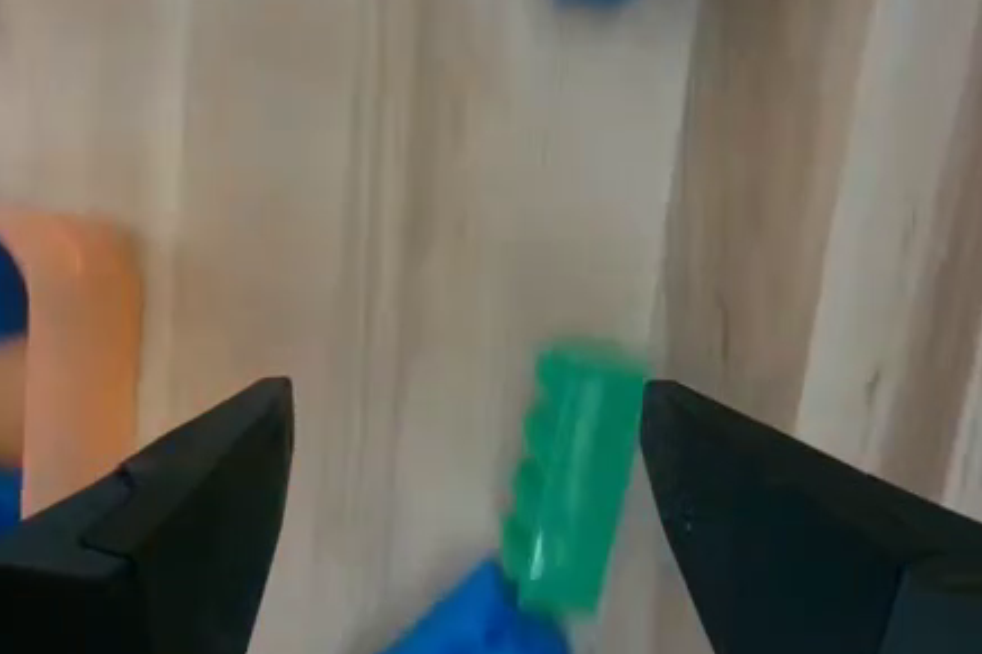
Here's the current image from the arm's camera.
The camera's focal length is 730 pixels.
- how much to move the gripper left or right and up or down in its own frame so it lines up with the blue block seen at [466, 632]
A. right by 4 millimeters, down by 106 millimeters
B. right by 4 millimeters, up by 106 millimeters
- A
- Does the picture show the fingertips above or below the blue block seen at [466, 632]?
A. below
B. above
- B
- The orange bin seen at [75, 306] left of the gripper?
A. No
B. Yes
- B
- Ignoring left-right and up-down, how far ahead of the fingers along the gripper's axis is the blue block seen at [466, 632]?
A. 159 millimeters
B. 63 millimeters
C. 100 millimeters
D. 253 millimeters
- B
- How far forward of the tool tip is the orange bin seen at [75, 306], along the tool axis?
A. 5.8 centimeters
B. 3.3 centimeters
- A
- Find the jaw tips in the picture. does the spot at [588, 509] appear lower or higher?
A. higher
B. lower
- B
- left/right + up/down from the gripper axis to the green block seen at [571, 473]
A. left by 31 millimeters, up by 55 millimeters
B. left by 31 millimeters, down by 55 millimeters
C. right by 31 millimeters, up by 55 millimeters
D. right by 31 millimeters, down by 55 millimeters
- D
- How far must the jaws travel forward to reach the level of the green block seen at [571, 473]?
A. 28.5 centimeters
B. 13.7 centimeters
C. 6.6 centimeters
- C
